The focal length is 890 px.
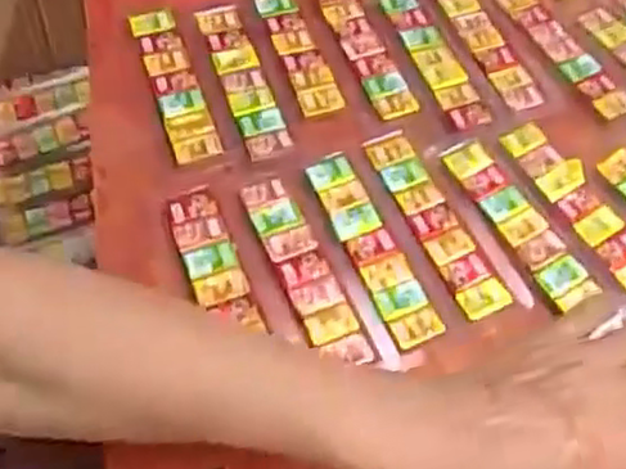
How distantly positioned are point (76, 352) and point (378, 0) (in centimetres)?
32.2

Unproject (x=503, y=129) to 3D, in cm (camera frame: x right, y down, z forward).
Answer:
(11.2, -6.2, 51.2)

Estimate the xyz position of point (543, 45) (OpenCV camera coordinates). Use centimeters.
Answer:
(14.8, -12.2, 55.2)

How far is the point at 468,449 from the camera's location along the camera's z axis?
1.171 feet

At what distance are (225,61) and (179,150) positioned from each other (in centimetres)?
7.0

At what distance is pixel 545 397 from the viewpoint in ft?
1.176

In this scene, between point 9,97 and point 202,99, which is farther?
point 9,97

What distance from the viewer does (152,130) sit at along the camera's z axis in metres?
0.516

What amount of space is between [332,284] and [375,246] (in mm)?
32

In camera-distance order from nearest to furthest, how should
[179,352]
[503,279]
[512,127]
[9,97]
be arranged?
1. [179,352]
2. [503,279]
3. [512,127]
4. [9,97]

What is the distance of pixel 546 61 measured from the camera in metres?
0.545

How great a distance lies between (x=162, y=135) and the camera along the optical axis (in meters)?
0.514

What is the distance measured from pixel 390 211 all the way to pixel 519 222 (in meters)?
0.071

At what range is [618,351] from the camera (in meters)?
0.381

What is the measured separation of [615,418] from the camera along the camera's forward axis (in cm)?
35.9

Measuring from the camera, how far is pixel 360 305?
1.487 feet

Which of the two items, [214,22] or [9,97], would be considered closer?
[214,22]

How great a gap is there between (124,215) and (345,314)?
134mm

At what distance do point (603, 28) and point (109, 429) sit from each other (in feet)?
1.289

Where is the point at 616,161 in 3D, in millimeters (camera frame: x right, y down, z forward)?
(176, -42, 500)

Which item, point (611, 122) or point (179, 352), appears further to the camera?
point (611, 122)

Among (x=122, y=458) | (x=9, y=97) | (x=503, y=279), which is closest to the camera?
(x=122, y=458)

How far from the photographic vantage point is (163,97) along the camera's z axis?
524 millimetres
